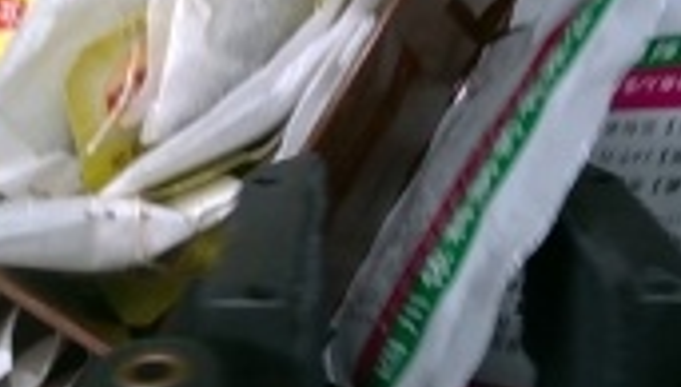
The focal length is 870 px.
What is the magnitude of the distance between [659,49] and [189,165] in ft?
0.237

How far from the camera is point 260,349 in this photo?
2.82 inches

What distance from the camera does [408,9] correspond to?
12.2 cm

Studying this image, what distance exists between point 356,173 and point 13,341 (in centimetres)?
5.9

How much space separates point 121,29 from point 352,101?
3.8 cm

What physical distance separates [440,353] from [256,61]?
6.3 centimetres

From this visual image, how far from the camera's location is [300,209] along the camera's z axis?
0.288 ft

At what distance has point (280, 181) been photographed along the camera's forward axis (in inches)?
3.66

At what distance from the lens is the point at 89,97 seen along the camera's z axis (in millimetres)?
129

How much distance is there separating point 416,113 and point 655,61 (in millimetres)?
37

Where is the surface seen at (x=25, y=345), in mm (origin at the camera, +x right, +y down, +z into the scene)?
(-48, 23, 133)

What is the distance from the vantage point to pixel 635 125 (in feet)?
0.409

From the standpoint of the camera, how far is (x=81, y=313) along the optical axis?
125 mm

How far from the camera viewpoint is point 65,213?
0.395ft

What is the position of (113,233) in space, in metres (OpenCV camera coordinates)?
(-0.032, 0.006, 0.123)

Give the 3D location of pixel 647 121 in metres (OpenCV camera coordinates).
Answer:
(0.044, -0.010, 0.124)

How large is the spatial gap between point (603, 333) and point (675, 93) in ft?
0.196

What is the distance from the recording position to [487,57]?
15.3cm
